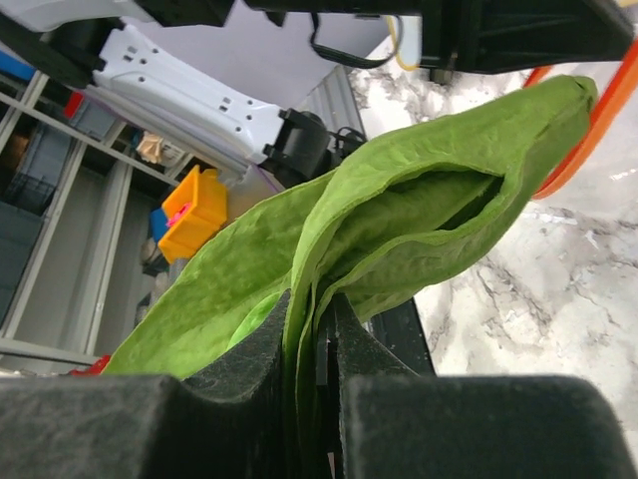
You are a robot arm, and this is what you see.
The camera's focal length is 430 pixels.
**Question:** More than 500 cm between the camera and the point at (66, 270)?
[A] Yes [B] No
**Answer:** B

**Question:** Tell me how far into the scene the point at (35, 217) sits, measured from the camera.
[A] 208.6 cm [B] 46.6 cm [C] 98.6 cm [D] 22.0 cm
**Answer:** A

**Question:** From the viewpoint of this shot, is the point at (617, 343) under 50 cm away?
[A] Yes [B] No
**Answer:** A

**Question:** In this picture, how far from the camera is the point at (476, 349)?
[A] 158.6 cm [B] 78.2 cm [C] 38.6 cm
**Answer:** C

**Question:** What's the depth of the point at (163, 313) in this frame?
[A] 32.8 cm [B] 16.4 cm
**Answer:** B

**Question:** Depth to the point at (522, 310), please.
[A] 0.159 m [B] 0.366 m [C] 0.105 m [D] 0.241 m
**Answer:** B

